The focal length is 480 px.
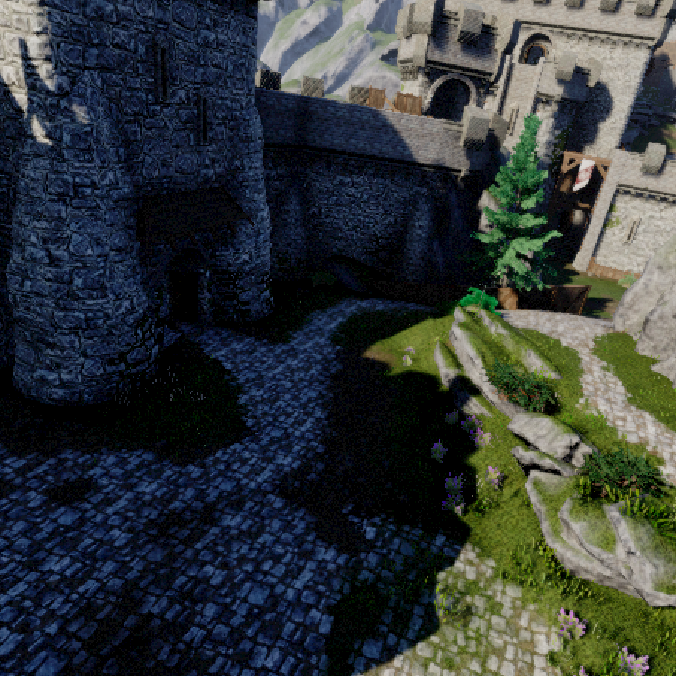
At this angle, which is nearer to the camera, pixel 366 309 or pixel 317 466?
pixel 317 466

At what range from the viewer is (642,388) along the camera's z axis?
57.5 ft

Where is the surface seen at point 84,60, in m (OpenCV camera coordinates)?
(-7.10, -7.91, 14.18)

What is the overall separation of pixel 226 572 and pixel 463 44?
3207cm

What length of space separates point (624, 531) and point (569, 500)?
1.82m

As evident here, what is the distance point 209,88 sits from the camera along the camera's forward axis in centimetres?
1892

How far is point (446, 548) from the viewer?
12808 millimetres

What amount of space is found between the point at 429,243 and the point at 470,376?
1394 centimetres

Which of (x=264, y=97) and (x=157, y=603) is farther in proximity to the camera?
(x=264, y=97)

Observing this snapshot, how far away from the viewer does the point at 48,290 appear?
51.5ft

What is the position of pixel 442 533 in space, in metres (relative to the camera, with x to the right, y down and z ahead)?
(3.03, 5.51, 13.42)

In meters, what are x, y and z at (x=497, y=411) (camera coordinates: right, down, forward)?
(6.13, 2.75, 17.63)

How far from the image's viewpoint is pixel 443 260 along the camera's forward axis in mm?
30533

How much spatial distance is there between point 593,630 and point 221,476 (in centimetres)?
1052

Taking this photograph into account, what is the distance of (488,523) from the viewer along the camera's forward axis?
45.2ft

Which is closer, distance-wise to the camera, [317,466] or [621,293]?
[317,466]

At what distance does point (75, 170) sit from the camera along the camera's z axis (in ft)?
48.1

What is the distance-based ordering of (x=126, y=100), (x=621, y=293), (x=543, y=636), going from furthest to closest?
1. (x=621, y=293)
2. (x=126, y=100)
3. (x=543, y=636)

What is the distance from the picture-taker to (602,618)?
1071 centimetres

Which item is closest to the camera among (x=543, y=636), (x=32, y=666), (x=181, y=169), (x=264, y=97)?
(x=32, y=666)

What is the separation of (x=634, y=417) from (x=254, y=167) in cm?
1881

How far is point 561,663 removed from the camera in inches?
399

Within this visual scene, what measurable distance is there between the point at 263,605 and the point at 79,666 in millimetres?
3494
